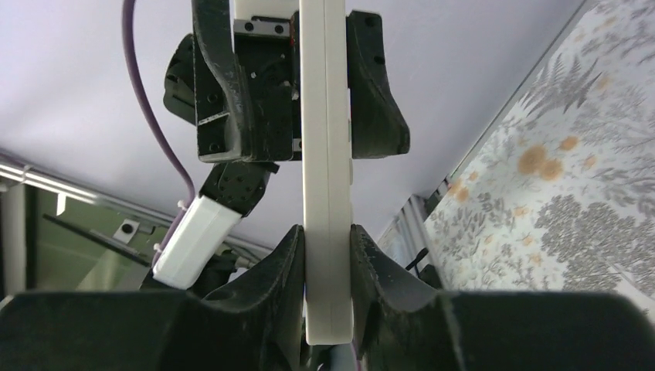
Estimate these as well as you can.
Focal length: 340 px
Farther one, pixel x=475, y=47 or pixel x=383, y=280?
Pixel x=475, y=47.

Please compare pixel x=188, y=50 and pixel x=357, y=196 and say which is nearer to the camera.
Pixel x=188, y=50.

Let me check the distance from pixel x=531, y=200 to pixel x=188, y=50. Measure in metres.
0.443 meters.

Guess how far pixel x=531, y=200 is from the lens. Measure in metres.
0.447 meters.

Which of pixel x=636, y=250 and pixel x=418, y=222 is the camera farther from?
Pixel x=418, y=222.

